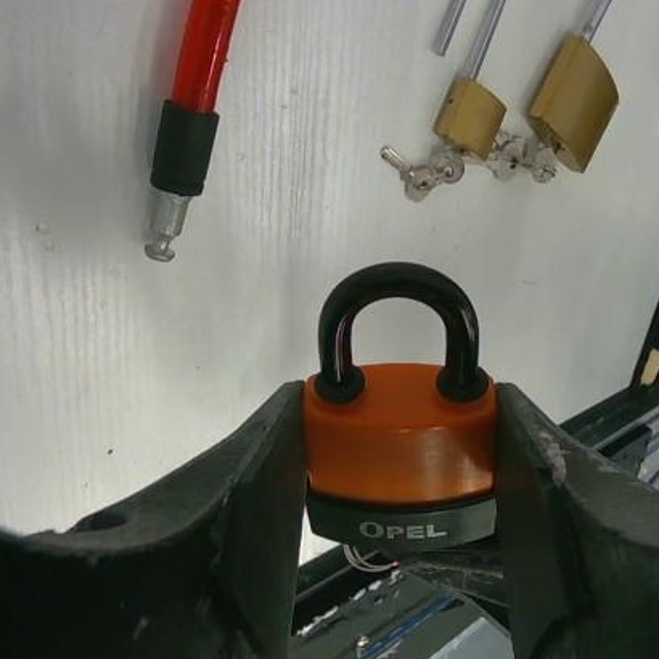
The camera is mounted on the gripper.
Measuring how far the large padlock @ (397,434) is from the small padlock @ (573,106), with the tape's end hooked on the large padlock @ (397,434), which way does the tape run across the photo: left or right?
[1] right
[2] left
[1] right

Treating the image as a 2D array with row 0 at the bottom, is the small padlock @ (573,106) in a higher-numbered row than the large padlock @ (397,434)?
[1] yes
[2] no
[1] yes

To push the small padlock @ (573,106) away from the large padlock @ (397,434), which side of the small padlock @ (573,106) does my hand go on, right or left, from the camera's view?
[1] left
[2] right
[1] left

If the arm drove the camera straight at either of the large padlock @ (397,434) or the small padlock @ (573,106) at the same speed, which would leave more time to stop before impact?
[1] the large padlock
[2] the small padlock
[2] the small padlock

